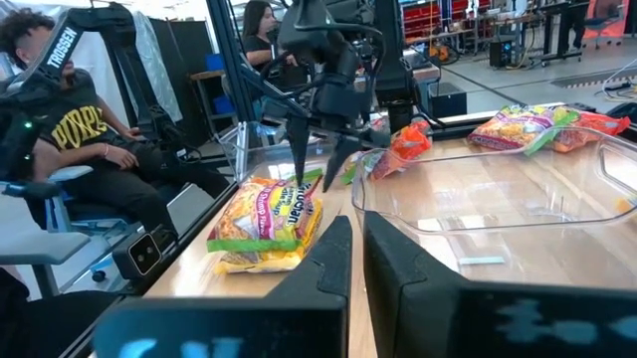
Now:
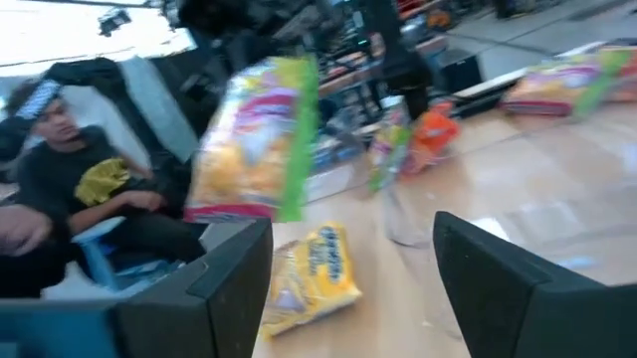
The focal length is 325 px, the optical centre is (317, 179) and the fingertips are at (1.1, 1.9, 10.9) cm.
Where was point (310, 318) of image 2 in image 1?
[258, 270]
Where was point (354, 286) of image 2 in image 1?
[299, 259]
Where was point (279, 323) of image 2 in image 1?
[234, 264]
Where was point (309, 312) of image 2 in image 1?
[259, 265]
